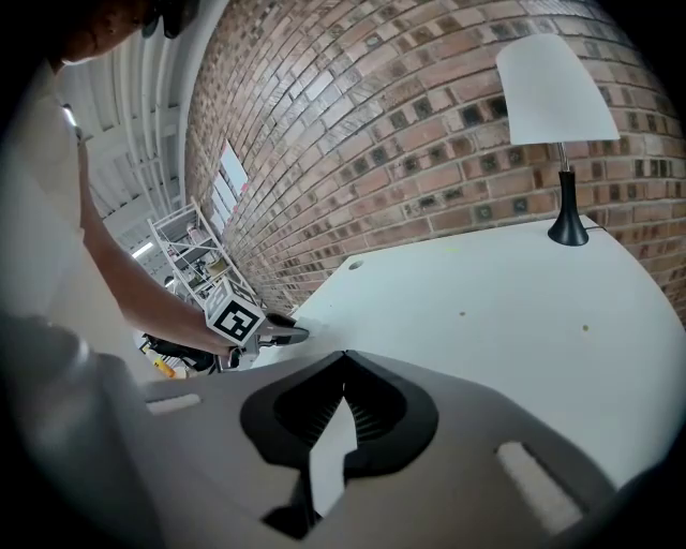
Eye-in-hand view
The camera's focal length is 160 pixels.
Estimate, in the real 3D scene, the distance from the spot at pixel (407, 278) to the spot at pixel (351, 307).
14.9cm

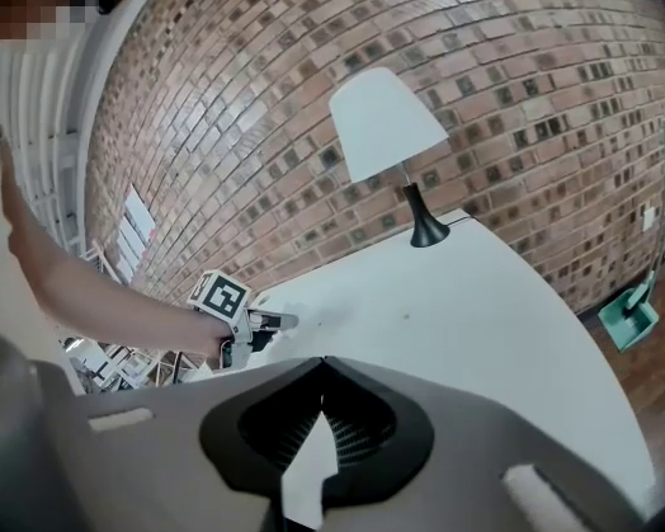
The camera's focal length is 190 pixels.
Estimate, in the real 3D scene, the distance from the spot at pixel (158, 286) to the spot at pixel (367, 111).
167.1cm

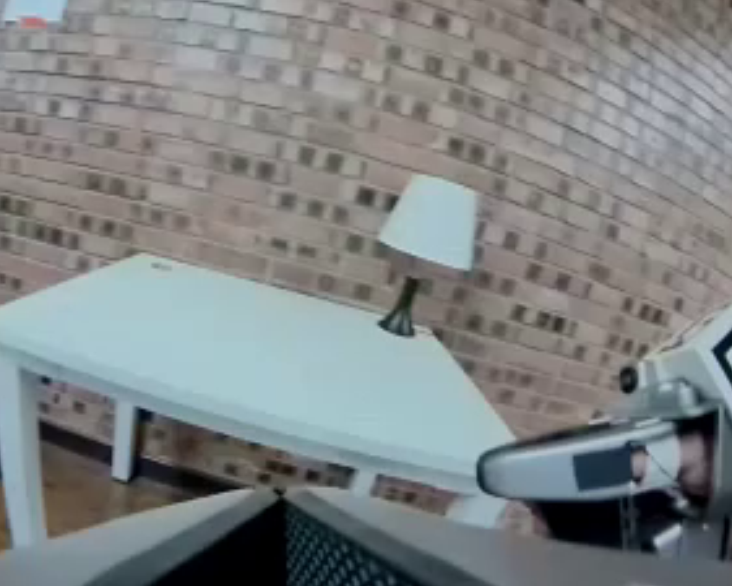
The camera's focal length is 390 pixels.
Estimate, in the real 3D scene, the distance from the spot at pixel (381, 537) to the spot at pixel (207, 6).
116.1cm

